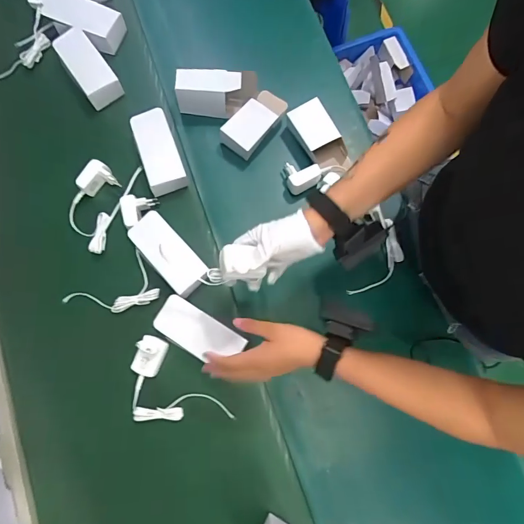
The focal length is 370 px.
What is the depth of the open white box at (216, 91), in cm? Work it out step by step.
Edge pixels: (174, 90), (257, 94)
Actual span ~ 15.2 cm
Span in the image = sqrt((257 - 174)**2 + (94 - 90)**2) = 83 px
Depth = focal length * actual span / span in the image = 370 * 15.2 / 83 = 67.8 cm
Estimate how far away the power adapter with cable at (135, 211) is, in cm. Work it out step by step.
Edge pixels: (123, 195), (123, 312)
Actual span ~ 19.9 cm
Span in the image = 312 - 195 = 117 px
Depth = focal length * actual span / span in the image = 370 * 19.9 / 117 = 62.9 cm
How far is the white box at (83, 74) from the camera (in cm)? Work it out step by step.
Edge pixels: (63, 33), (112, 102)
Actual span ~ 16.2 cm
Span in the image = sqrt((112 - 63)**2 + (102 - 33)**2) = 85 px
Depth = focal length * actual span / span in the image = 370 * 16.2 / 85 = 70.5 cm
